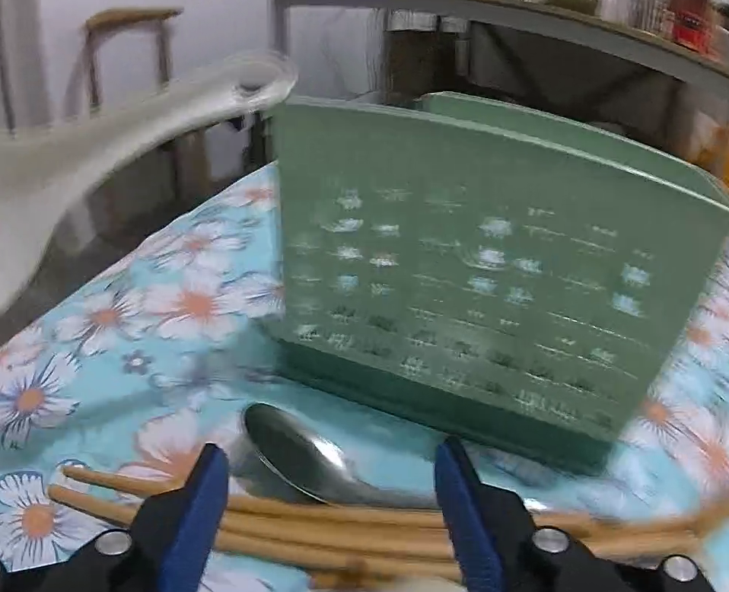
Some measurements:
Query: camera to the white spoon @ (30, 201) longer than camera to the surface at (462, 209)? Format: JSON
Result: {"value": false}
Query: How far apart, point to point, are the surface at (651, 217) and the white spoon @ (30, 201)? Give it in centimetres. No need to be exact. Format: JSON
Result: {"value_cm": 22}
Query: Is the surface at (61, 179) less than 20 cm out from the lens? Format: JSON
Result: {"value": true}
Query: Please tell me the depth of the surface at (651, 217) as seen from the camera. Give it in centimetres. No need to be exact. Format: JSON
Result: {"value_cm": 14}
